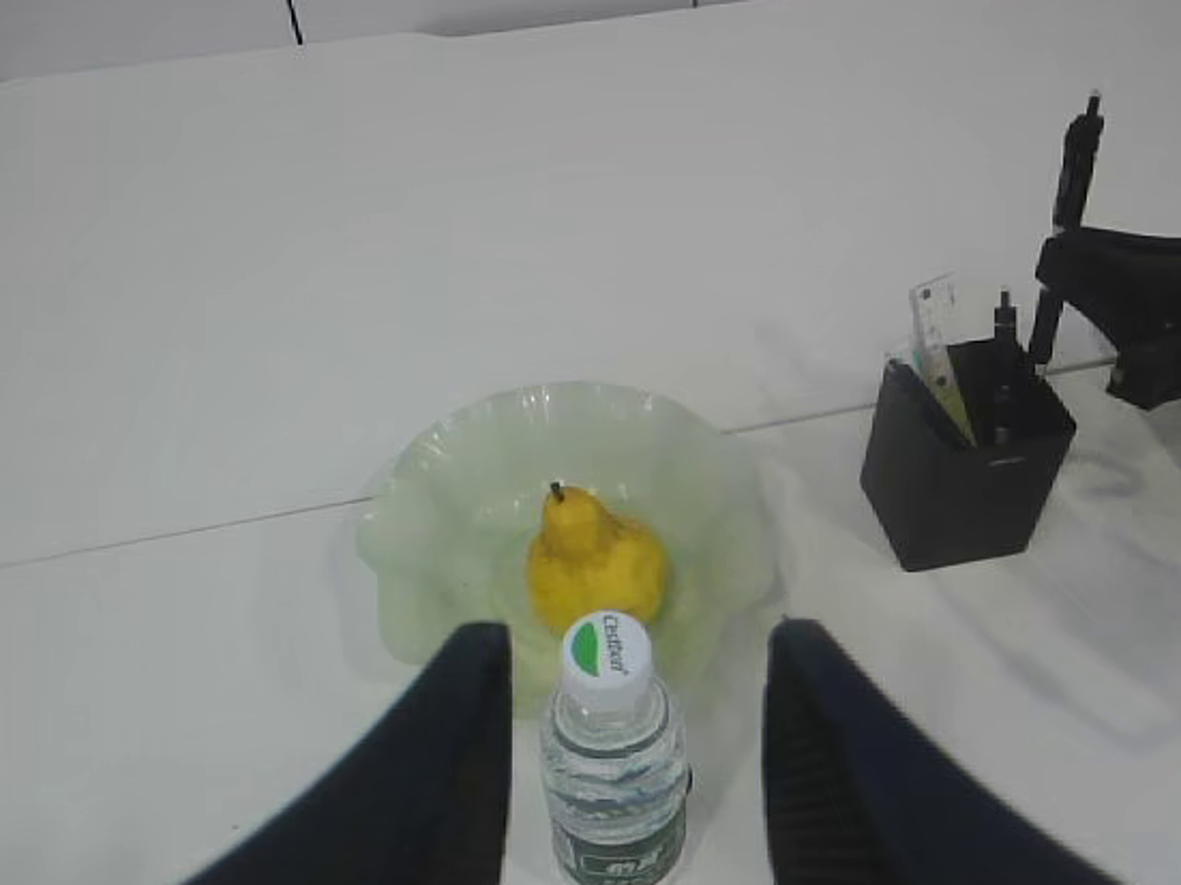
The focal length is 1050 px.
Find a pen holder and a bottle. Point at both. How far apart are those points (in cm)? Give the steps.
Pen holder: at (952, 502), depth ≈ 54.7 cm
Bottle: at (614, 766), depth ≈ 37.8 cm
Gap across the image ≈ 19.2 cm
Depth gap = 54.7 − 37.8 = 16.9 cm
Distance = √(gap across the image² + depth gap²) = √(19.2² + 16.9²) = 25.6 cm
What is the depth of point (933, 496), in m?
0.543
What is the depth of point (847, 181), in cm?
86.2
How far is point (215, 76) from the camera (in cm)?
100.2
